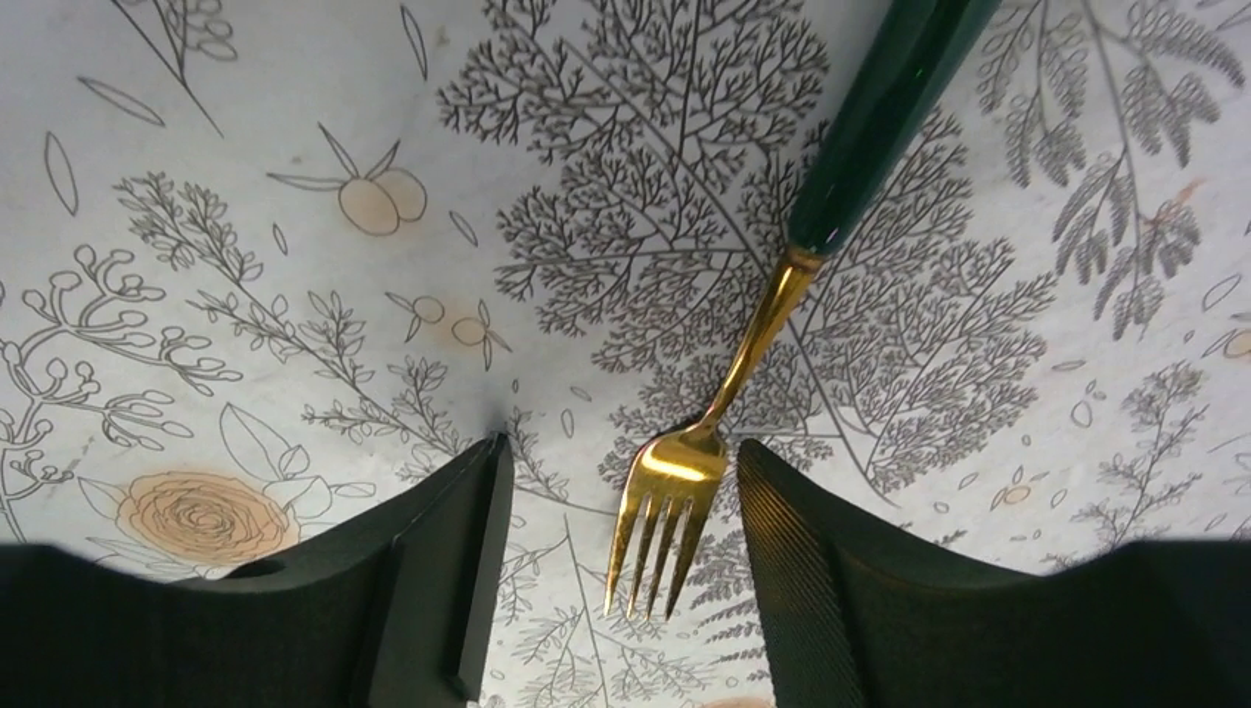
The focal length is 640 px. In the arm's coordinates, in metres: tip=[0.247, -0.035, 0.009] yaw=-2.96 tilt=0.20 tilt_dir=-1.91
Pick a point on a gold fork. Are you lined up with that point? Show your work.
Gold fork: at (652, 512)
Spot straight below the gripper: (618, 436)
Error right in the image ≈ 0.008 m
Error up in the image ≈ -0.026 m
Image right, in the arm's axes = (cos(yaw), sin(yaw)) = (cos(-2.96), sin(-2.96)) = (-0.984, -0.181)
Image up, in the arm's axes = (-sin(yaw), cos(yaw)) = (0.181, -0.984)
Move = error right * image right + error up * image up = 0.008 * (-0.984, -0.181) + (-0.026) * (0.181, -0.984) = (-0.013, 0.024) m
Goal = tip + move = (0.247, -0.035) + (-0.013, 0.024) = (0.234, -0.011) m
Distance to move = sqrt((-0.013)^2 + 0.024^2) = 0.027 m
Lined up (within 0.02 m)? 0.027 >= 0.02, so no
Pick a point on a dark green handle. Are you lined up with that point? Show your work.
Dark green handle: at (882, 120)
Spot straight below the gripper: (618, 436)
Error right in the image ≈ 0.041 m
Error up in the image ≈ 0.076 m
Image right, in the arm's axes = (cos(yaw), sin(yaw)) = (cos(-2.96), sin(-2.96)) = (-0.984, -0.181)
Image up, in the arm's axes = (-sin(yaw), cos(yaw)) = (0.181, -0.984)
Move = error right * image right + error up * image up = 0.041 * (-0.984, -0.181) + 0.076 * (0.181, -0.984) = (-0.027, -0.082) m
Goal = tip + move = (0.247, -0.035) + (-0.027, -0.082) = (0.220, -0.117) m
Distance to move = sqrt((-0.027)^2 + (-0.082)^2) = 0.086 m
Lined up (within 0.02 m)? 0.086 >= 0.02, so no
